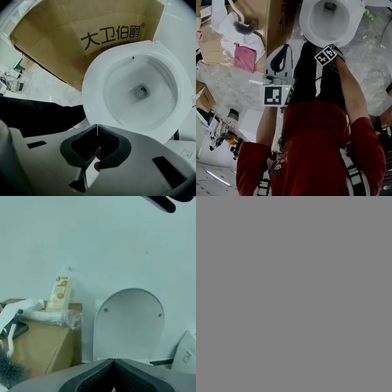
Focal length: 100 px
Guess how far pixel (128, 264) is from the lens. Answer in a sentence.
Its depth is about 0.607 meters.
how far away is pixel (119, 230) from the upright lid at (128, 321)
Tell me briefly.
About 0.547 meters apart.
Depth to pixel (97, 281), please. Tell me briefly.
Somewhere near 0.626 meters.
